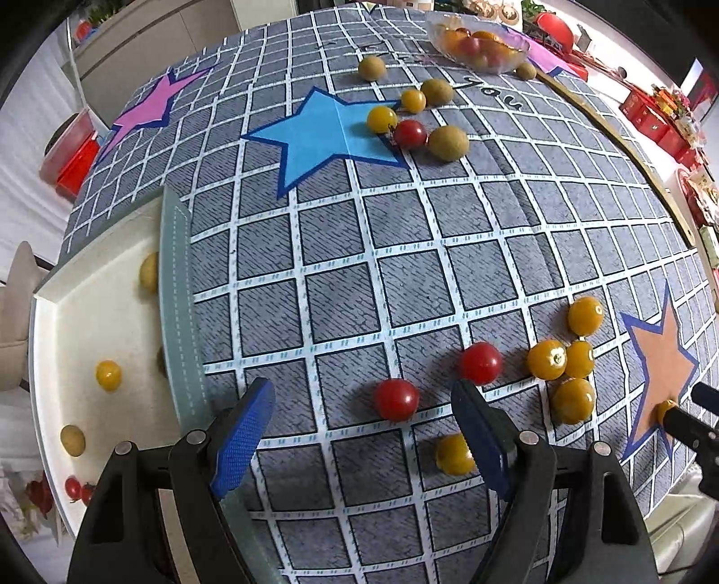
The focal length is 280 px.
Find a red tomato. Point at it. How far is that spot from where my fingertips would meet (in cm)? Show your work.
Where the fingertips would meet: at (361, 378), depth ≈ 13.1 cm
Red tomato: at (397, 399), depth ≈ 11.3 cm
Ahead = object depth - fingertip depth = 11.3 - 13.1 = -1.8 cm
Right of the fingertips ≈ 1.5 cm
Down from the fingertips ≈ 0.5 cm
Straight-line distance = √(ahead² + right² + down²) = √((-1.8)² + 1.5² + 0.5²) = 2.4 cm
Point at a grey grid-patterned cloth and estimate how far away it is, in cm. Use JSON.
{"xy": [405, 234], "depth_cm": 14.9}
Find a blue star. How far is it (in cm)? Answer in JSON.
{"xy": [324, 130], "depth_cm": 17.6}
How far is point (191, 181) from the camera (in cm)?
17.1
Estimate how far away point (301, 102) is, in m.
0.190
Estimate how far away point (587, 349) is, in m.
0.112
